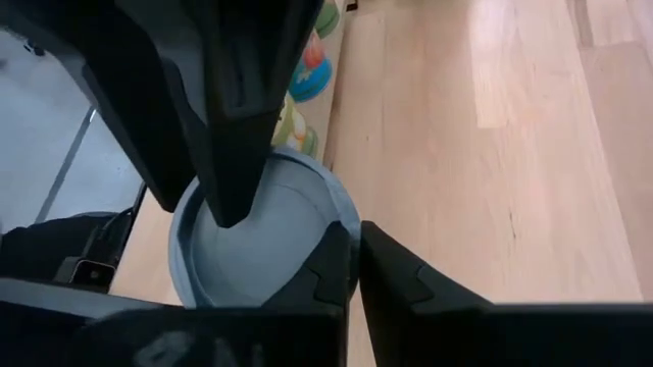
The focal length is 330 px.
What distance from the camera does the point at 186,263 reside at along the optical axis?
0.108m

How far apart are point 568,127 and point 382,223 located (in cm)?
18.3

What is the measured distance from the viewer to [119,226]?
0.397 meters

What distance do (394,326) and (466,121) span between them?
0.293 meters

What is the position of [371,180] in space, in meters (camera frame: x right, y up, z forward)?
(0.045, 0.002, 0.329)

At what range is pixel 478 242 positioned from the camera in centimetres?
27.4

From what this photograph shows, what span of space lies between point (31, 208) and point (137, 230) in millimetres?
1891

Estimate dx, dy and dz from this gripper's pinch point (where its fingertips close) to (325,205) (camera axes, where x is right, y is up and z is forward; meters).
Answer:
(-0.011, 0.011, 0.002)

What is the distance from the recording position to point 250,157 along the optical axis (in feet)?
0.318

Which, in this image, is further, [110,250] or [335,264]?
[110,250]

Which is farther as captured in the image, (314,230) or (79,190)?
(79,190)

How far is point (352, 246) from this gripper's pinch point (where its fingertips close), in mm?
15

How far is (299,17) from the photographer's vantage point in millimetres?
89

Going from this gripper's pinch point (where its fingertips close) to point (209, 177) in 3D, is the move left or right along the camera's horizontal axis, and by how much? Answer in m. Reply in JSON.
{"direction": "left", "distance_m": 0.042}

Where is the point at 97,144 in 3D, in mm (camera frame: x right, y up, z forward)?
(-1226, 210, 1773)

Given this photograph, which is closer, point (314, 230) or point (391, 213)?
point (314, 230)

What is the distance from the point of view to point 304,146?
0.290 metres

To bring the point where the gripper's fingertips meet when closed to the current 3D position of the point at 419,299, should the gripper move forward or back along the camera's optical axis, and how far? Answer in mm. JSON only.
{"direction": "back", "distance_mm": 48}

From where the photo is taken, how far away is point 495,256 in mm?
265

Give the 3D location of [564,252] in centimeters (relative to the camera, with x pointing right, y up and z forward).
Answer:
(18.1, -5.2, 25.1)

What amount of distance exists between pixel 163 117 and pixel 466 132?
283mm

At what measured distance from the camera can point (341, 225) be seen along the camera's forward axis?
10.0 centimetres

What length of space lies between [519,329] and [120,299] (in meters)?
0.159

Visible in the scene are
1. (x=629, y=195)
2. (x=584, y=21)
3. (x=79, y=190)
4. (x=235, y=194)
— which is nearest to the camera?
(x=235, y=194)

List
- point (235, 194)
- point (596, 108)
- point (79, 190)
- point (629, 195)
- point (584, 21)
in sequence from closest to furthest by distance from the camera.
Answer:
1. point (235, 194)
2. point (629, 195)
3. point (596, 108)
4. point (584, 21)
5. point (79, 190)

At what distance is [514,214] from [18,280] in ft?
1.083

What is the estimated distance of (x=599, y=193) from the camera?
259mm
